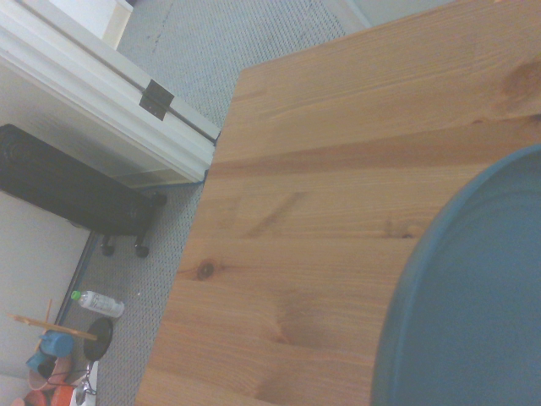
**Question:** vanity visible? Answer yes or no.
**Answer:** no

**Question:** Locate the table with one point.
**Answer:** <338, 168>

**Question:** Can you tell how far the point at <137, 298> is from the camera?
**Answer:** 1.75 m

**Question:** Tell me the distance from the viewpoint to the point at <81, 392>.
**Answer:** 1.70 m

